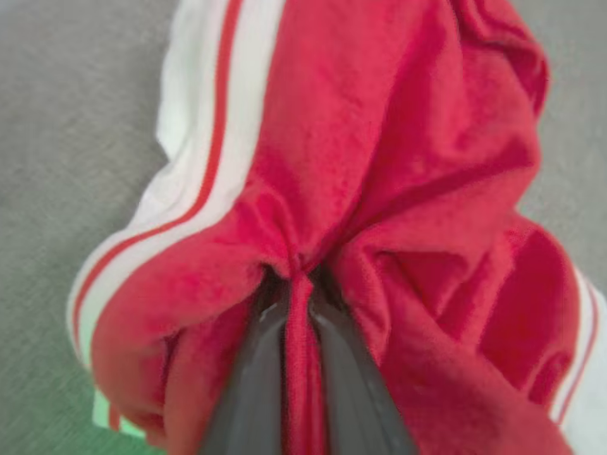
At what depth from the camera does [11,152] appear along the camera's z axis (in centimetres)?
10.7

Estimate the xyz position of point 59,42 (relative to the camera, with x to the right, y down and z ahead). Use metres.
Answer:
(-0.099, -0.075, 0.118)

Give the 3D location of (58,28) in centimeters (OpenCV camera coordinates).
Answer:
(-10.1, -8.2, 11.9)

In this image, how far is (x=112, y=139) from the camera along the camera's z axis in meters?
0.118

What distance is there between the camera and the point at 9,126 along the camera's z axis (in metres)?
0.108

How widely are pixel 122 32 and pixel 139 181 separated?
0.068 meters

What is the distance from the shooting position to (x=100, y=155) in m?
0.116

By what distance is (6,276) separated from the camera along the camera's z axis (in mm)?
100

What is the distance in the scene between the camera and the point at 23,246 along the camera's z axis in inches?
4.08

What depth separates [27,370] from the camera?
9.8 centimetres

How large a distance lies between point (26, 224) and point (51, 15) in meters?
0.088

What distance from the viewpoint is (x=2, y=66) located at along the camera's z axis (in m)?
0.111

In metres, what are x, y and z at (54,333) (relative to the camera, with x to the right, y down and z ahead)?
(-0.084, 0.036, 0.102)

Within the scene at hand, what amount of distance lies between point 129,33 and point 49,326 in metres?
0.120

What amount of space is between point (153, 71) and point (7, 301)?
0.102 m

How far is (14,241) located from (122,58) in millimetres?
82

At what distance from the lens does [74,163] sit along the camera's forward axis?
113 mm

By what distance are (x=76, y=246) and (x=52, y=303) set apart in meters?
0.021
